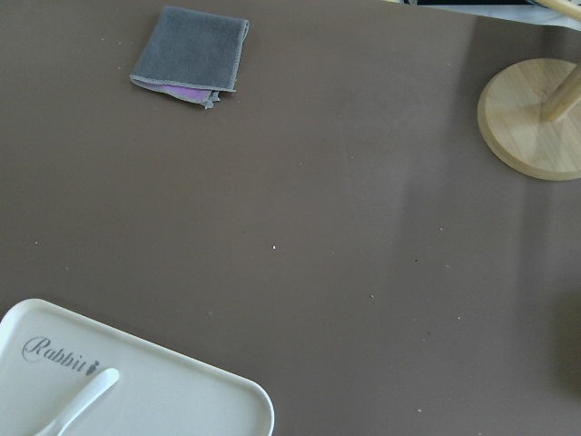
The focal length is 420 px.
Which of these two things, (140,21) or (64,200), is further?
(140,21)

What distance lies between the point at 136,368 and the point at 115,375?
2.2 centimetres

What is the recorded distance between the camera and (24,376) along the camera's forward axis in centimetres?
43.5

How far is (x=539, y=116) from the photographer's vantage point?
0.460 m

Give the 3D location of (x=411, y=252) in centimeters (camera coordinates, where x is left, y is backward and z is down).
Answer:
(-12.5, -43.9, 3.8)

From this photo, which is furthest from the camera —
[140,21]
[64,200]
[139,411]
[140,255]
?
[140,21]

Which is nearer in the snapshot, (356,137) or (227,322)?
(227,322)

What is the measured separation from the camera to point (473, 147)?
47.0 centimetres

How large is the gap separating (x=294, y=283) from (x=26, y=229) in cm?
32.2

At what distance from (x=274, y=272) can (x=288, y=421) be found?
14.3 centimetres

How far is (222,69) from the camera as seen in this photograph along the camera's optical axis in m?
0.525

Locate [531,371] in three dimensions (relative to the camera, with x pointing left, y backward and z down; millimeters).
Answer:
(-225, -393, 146)

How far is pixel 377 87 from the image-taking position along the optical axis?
0.506 metres

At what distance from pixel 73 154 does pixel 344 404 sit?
1.393ft

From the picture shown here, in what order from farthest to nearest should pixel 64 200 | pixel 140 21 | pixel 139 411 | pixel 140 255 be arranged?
pixel 140 21 → pixel 64 200 → pixel 140 255 → pixel 139 411

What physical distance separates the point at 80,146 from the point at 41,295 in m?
0.184

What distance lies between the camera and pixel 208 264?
456 millimetres

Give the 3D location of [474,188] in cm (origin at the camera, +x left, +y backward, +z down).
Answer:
(-19.8, -45.4, -3.1)

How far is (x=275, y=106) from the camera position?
0.511 meters

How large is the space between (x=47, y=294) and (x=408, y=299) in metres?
0.390

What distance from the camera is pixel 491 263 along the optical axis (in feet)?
1.402

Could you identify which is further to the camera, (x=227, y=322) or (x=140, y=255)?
(x=140, y=255)

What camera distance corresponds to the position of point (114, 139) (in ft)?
1.700
